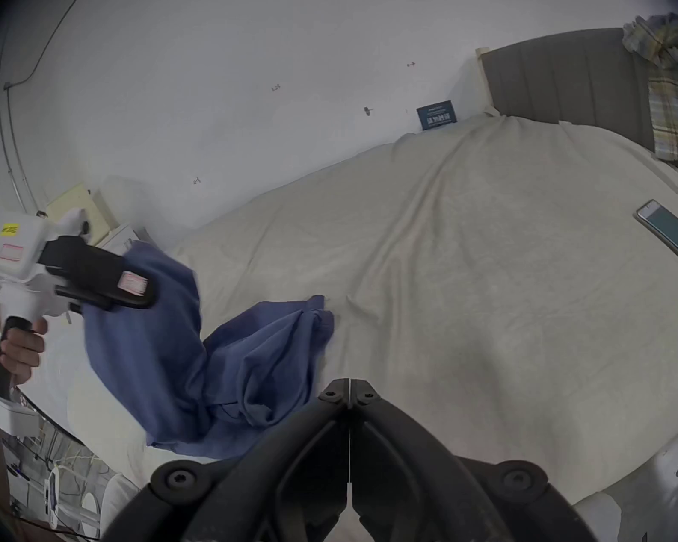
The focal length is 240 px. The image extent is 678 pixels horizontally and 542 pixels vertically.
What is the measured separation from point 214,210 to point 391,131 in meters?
1.057

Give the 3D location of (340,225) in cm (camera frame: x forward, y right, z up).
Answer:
(44.6, 0.3, 8.4)

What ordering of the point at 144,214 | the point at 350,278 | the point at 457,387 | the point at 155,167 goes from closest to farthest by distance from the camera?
1. the point at 457,387
2. the point at 350,278
3. the point at 155,167
4. the point at 144,214

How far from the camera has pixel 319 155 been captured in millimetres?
1100

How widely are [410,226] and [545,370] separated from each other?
0.264 metres

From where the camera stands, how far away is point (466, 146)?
0.501 meters

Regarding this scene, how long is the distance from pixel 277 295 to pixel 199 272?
37.1 cm

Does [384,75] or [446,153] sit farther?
[384,75]

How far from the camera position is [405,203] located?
0.407 metres

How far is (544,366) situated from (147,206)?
6.335 feet

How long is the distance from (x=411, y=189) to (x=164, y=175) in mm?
1471

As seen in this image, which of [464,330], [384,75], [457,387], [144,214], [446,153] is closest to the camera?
[457,387]

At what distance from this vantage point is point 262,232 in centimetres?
61.0

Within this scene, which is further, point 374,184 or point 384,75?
point 384,75

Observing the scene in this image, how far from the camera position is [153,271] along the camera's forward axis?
189 mm

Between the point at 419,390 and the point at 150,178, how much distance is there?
1.748m

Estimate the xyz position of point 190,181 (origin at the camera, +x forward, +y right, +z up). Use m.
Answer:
(1.192, -0.864, 0.524)

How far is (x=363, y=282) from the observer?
0.296 meters

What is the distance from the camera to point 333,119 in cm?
99.6

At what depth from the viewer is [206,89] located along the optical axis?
89.0 cm

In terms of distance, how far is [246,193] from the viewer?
1231mm

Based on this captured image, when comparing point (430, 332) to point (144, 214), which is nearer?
point (430, 332)

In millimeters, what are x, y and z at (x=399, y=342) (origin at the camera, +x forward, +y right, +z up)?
(208, 54, -64)
